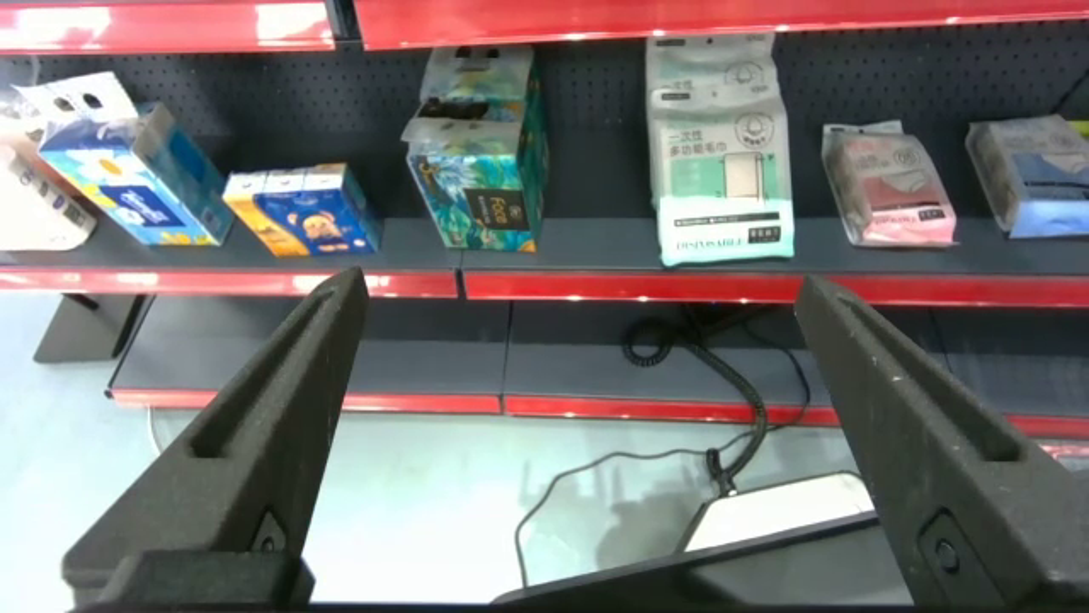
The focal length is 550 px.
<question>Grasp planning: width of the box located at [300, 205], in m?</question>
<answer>That'd be about 0.162 m.</answer>
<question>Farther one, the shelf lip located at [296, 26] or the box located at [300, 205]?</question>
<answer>I think the box.</answer>
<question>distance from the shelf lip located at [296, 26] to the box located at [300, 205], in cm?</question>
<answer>It's about 29.2 cm.</answer>
